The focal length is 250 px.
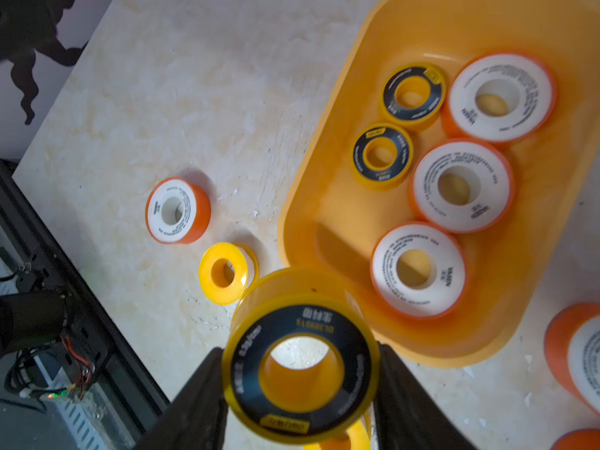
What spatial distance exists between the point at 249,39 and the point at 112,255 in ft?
1.029

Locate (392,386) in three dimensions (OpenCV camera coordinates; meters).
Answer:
(0.026, 0.042, 0.071)

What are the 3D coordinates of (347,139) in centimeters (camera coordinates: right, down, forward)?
(4.5, -7.7, 23.9)

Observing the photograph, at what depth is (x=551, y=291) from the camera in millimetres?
199

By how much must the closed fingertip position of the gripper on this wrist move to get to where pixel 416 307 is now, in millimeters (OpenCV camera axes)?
(93, 13, 106)

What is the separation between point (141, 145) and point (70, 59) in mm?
266

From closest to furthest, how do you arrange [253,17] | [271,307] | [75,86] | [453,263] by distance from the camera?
[271,307], [453,263], [253,17], [75,86]

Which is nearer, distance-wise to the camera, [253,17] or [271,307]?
[271,307]

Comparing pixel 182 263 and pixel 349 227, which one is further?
pixel 182 263

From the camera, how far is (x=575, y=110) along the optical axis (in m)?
0.174

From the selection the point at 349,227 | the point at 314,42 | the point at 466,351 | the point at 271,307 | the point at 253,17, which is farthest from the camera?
the point at 253,17

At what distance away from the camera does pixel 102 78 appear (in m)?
0.374

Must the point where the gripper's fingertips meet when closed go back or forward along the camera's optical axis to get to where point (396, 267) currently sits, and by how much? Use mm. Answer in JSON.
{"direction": "forward", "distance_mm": 113}

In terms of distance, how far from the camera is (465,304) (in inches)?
7.88

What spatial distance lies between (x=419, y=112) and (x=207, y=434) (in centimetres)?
24.9

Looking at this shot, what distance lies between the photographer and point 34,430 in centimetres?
33.9

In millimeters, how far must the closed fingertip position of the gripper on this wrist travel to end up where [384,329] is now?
105

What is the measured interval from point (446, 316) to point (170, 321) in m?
0.287

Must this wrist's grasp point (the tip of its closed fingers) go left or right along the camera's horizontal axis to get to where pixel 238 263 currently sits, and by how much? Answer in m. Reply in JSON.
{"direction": "left", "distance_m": 0.062}

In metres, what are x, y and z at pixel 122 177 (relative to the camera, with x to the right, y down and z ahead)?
(-0.244, -0.061, 0.343)

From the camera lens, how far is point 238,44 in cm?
30.7

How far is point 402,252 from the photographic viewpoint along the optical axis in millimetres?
209

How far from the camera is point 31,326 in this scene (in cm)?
28.4

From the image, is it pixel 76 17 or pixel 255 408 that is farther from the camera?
pixel 76 17

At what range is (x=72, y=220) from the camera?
1.189 feet

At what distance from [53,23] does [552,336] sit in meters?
0.344

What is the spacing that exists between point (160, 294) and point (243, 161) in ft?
0.593
